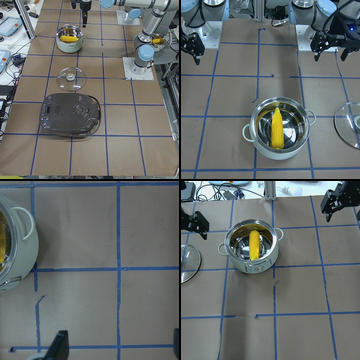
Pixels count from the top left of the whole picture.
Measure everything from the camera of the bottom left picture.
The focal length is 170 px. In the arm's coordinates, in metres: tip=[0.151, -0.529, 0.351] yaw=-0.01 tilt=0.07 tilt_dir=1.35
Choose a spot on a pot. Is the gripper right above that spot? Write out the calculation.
Pot: at (25, 255)
Spot straight below the gripper: (110, 287)
Gap right in the picture ≈ -0.198 m
Gap up in the picture ≈ 0.092 m
Picture right, in the arm's axes = (cos(yaw), sin(yaw)) = (cos(-0.01), sin(-0.01)) = (1.000, -0.010)
Picture up, in the arm's axes = (-sin(yaw), cos(yaw)) = (0.010, 1.000)
Move = gap right · picture right + gap up · picture up = -0.198 · (1.000, -0.010) + 0.092 · (0.010, 1.000) = (-0.197, 0.094) m
Target = tip + move = (0.151, -0.529) + (-0.197, 0.094) = (-0.046, -0.435) m
Length of the move = √((-0.197)² + 0.094²) = 0.218 m
Lined up (within 0.02 m)? 0.218 ≥ 0.02, so no
